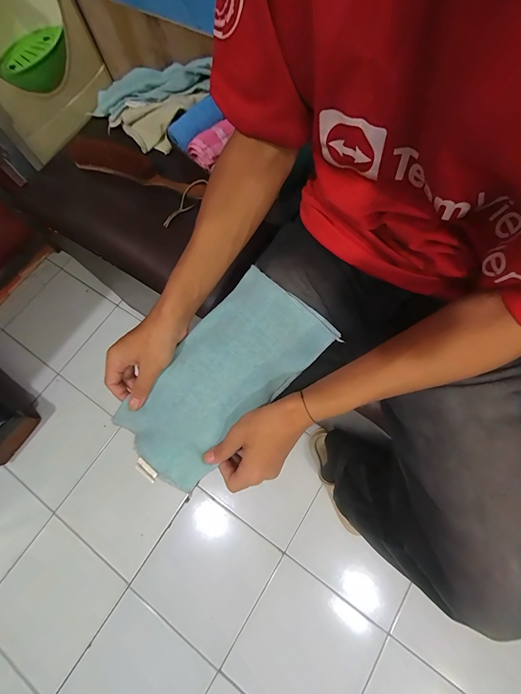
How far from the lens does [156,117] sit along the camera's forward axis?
1.725 ft

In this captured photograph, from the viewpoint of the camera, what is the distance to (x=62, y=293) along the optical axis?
46.27 inches

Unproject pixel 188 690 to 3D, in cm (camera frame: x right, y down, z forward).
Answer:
(-17.4, 82.8, 73.2)

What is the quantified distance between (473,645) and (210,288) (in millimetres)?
1238

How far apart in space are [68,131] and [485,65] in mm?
942

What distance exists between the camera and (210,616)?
2.542ft

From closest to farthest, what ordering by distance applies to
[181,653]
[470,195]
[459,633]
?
[470,195]
[181,653]
[459,633]

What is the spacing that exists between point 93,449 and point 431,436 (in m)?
0.95

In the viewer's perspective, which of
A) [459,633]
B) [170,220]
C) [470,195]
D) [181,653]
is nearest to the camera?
[470,195]

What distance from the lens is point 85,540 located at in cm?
85.9

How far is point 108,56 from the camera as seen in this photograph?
0.74m

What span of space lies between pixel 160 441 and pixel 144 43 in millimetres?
817

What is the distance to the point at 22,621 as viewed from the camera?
2.701ft

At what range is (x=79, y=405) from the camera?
0.99 meters

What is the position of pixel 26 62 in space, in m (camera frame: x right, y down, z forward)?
(-0.495, -0.603, 0.643)

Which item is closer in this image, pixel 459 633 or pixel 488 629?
pixel 488 629

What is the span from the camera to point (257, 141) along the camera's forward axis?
1.046 ft

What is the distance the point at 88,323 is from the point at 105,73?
28.25 inches

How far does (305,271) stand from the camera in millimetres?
370

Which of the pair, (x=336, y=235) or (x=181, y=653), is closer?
(x=336, y=235)

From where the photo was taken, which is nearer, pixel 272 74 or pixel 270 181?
pixel 272 74

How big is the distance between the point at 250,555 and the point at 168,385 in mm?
700

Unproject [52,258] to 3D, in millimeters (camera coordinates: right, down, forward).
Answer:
(-800, -341, 1171)
